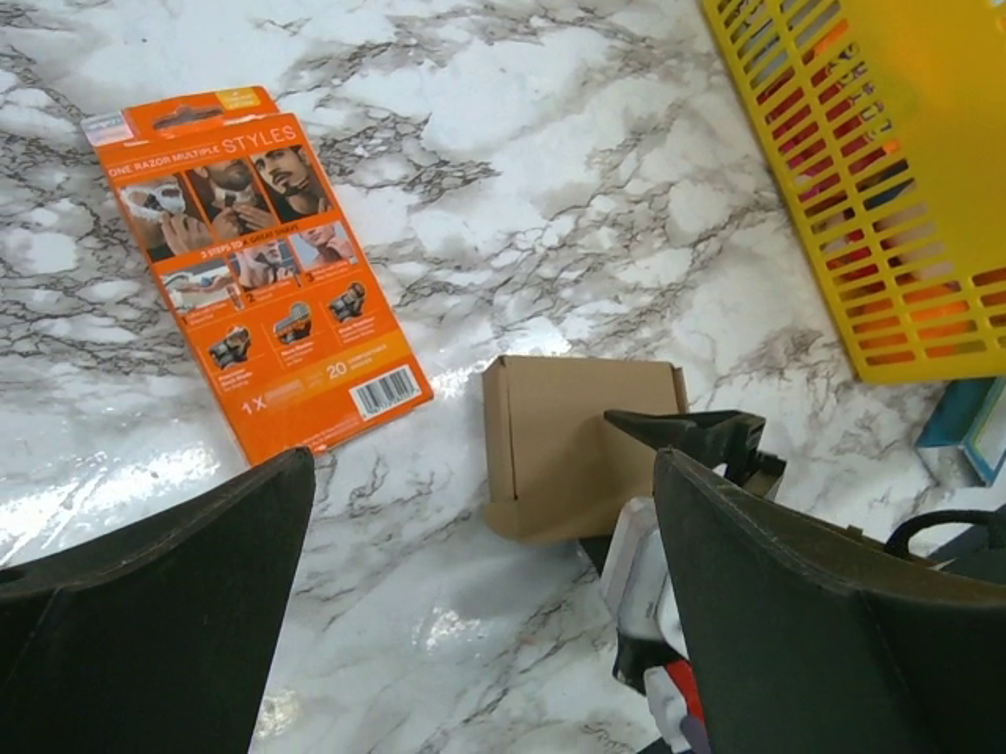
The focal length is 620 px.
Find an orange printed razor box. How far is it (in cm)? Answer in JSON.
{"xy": [225, 197], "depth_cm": 30.9}
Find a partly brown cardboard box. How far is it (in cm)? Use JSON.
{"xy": [563, 470], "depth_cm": 35.5}
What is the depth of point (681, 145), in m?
0.491
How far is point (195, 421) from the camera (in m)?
0.306
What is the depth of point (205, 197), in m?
0.305
